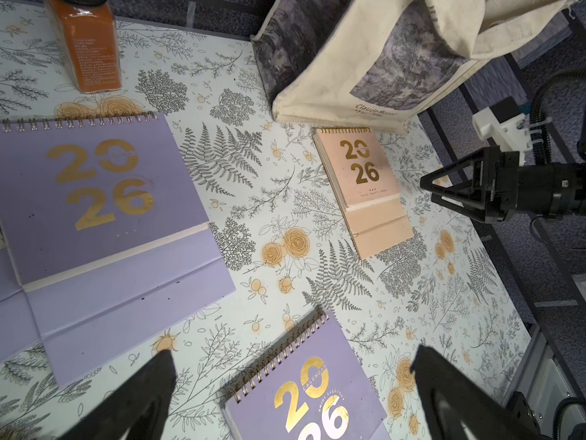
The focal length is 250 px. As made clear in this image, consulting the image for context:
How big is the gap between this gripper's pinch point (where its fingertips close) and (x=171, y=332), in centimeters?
19.3

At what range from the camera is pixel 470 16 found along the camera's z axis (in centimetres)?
28.7

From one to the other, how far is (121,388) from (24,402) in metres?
0.196

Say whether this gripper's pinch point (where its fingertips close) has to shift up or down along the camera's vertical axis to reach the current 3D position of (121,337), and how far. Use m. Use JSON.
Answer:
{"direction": "down", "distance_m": 0.045}

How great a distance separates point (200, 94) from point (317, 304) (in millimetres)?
310

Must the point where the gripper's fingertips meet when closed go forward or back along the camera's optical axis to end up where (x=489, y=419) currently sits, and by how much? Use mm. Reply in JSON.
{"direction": "back", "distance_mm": 36}

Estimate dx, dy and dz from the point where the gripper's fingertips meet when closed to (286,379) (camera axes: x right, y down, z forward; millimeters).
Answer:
(-7, 110, 170)

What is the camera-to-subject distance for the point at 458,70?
1.273ft

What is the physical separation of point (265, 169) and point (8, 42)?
28.7 cm

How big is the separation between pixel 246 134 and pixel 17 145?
0.757 feet

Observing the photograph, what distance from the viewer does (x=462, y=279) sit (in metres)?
0.506

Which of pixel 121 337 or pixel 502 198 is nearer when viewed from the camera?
pixel 121 337

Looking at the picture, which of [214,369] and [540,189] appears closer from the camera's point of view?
[214,369]

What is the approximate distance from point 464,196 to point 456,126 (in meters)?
0.432

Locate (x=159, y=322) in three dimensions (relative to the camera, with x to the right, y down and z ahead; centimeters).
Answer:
(-12.5, 9.0, 23.2)

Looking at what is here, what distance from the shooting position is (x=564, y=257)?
0.530 metres

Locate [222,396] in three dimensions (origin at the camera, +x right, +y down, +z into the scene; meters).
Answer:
(-0.070, 0.161, 0.242)

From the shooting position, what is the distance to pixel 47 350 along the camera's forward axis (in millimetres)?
189

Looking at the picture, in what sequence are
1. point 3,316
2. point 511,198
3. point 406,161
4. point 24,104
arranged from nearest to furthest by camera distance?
point 3,316, point 24,104, point 511,198, point 406,161

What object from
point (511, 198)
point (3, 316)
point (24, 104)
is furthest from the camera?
point (511, 198)

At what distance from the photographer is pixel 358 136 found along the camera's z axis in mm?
469

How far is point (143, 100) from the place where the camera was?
297 millimetres

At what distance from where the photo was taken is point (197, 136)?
0.317m

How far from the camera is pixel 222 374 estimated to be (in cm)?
24.9

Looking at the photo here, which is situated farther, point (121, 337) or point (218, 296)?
point (218, 296)

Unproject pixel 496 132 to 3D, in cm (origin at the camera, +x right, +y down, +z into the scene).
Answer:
(26.4, -10.7, 31.9)

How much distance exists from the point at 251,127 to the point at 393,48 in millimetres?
223
